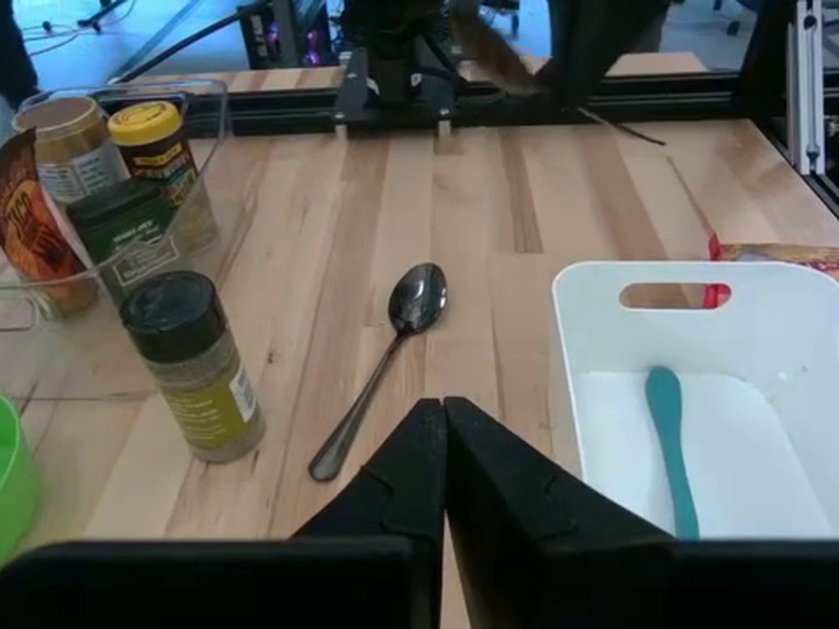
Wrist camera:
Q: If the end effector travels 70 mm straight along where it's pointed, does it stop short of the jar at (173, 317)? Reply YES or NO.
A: YES
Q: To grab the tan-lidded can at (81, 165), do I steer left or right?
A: left
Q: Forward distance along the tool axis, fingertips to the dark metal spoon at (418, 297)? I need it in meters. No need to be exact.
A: 0.27 m
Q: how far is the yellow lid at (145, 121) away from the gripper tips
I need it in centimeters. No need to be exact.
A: 37 cm
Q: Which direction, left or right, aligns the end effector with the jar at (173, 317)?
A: left
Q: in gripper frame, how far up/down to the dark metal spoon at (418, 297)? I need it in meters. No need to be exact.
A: 0.06 m down
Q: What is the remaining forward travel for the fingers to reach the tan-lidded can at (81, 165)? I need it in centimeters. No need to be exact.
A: 32 cm
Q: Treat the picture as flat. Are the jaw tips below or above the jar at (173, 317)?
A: below
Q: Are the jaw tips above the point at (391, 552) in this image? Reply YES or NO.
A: YES
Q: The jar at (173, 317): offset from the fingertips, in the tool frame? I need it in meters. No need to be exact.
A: 0.11 m left, then 0.03 m down, then 0.15 m forward
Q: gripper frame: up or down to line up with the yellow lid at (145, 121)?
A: up
